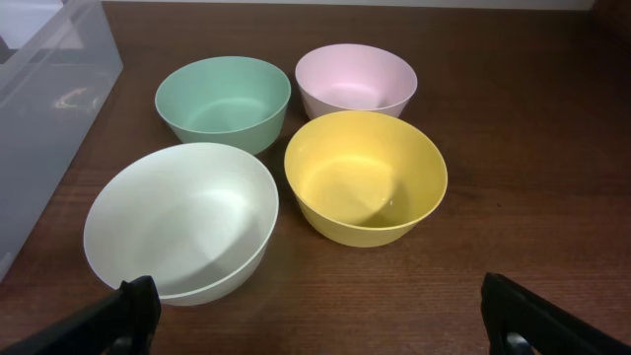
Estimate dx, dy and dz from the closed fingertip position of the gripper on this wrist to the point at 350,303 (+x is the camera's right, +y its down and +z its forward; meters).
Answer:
(0.026, 0.051, 0.121)

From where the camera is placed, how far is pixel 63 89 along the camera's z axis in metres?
0.275

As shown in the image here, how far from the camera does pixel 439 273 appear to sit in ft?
0.762

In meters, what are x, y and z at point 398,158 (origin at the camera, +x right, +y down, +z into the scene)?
(0.076, -0.016, 0.282)

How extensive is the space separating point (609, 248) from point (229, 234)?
0.982 ft

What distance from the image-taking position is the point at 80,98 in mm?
300

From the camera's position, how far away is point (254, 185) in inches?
9.45

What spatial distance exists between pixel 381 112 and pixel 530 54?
34.0 centimetres

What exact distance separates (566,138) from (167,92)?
41.2cm

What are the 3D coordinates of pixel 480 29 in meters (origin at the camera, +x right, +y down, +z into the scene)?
(0.272, -0.238, 0.513)

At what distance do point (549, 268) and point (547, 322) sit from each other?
0.723 ft

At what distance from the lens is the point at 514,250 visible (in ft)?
0.811

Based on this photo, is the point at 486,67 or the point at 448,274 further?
the point at 486,67

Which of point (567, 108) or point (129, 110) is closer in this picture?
point (129, 110)

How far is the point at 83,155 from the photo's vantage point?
296 millimetres

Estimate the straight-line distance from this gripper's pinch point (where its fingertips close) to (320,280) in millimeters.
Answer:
136

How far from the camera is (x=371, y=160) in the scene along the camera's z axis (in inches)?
11.68

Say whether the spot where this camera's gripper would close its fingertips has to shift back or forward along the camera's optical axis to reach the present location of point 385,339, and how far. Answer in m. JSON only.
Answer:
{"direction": "forward", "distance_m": 0.107}

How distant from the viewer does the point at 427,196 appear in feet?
0.804

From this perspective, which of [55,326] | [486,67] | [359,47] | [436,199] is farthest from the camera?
[486,67]

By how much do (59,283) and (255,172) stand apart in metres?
0.154

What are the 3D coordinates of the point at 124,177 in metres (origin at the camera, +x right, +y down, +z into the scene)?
(-0.131, 0.001, 0.221)

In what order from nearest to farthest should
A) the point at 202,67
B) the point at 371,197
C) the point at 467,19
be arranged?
the point at 371,197 → the point at 202,67 → the point at 467,19

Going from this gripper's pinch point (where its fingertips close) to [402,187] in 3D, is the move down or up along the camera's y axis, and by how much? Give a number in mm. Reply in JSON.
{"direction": "up", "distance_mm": 25}

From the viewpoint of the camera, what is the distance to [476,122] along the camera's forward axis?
35.0 cm

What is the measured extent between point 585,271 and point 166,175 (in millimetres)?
323

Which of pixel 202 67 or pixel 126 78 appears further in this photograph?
pixel 126 78
